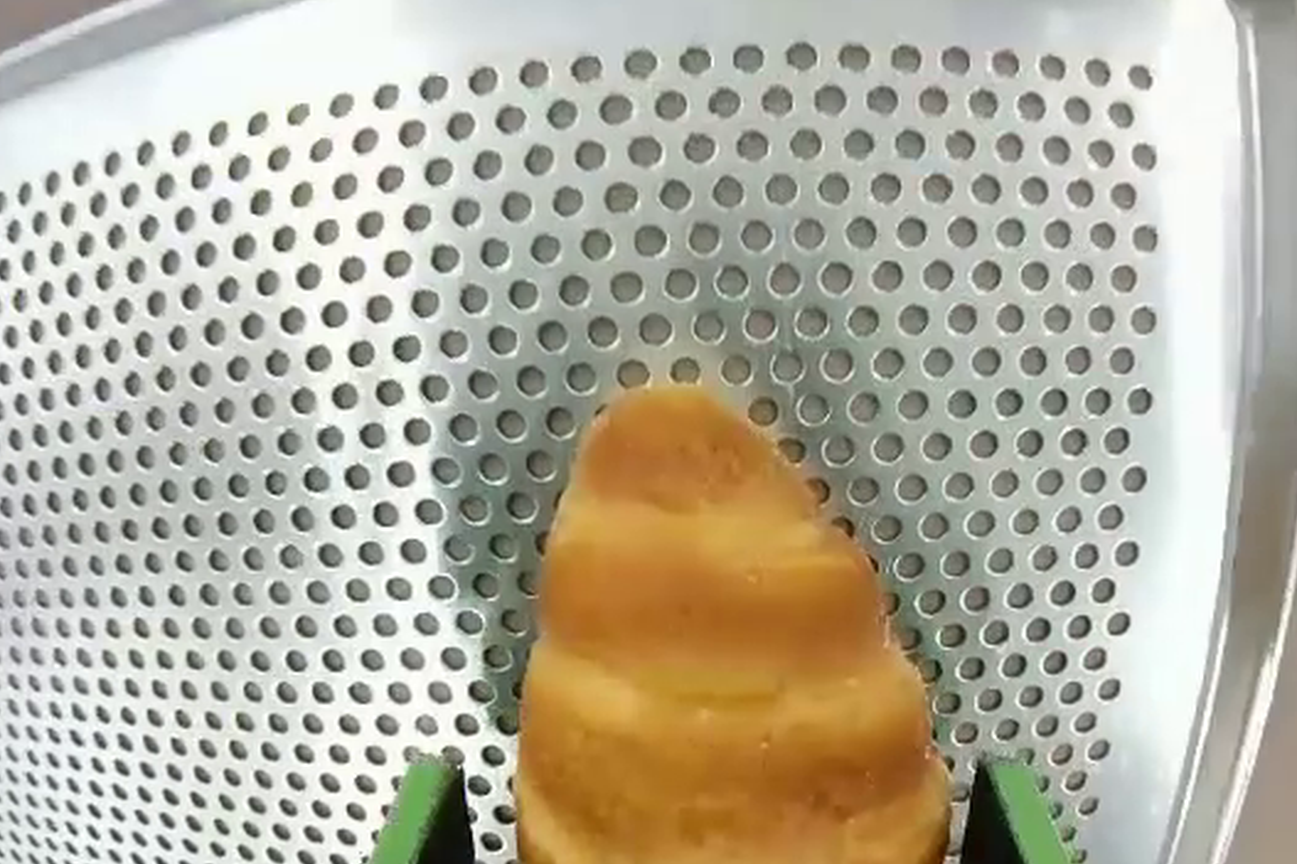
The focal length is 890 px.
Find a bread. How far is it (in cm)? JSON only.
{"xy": [727, 734], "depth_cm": 11.2}
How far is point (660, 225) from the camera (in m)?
0.132
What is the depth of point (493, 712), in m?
0.159
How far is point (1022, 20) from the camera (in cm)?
12.0
